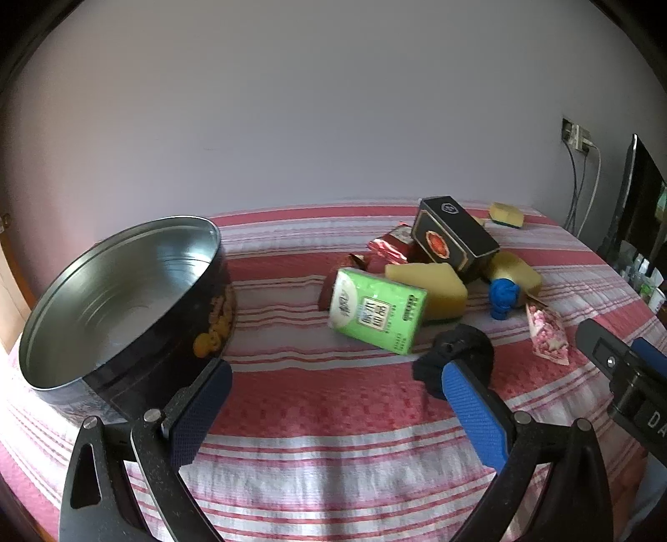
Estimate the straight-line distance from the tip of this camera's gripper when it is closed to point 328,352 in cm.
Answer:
7.4

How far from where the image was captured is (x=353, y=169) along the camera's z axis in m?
0.472

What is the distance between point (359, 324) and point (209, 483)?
16.0 cm

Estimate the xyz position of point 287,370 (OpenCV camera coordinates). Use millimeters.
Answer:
(-37, 65, 188)

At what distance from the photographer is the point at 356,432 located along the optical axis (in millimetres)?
146

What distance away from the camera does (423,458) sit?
0.127m

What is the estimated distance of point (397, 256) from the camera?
299 mm

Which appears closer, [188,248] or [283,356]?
[283,356]

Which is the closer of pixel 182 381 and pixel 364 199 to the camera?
pixel 182 381

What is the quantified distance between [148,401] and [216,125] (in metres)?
0.509

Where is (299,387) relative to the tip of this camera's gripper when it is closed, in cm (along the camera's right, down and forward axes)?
(-2.6, 3.9, 4.5)

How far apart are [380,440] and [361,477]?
0.092ft

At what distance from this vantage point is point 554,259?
32.5cm

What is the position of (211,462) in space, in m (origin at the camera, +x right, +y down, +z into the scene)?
(-0.080, 0.115, 0.123)

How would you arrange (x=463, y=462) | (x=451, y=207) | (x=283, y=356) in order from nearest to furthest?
(x=463, y=462), (x=283, y=356), (x=451, y=207)

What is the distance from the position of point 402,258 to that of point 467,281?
3.22 inches

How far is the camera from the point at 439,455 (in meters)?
0.127

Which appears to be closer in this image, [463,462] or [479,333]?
[463,462]

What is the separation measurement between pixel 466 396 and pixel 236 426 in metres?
0.144

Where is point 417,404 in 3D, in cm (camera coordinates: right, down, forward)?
(5.7, 8.3, 16.0)

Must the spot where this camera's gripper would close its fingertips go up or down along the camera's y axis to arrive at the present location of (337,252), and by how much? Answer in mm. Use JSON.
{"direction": "up", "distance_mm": 77}

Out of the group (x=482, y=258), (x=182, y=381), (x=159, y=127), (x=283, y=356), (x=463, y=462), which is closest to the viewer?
(x=463, y=462)

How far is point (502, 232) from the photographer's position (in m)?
0.397

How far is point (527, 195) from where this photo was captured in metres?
0.463

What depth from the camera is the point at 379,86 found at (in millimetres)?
362

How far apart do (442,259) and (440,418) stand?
0.177 metres

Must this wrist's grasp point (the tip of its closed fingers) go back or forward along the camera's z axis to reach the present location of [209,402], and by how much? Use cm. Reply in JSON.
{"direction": "back", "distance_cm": 5.0}
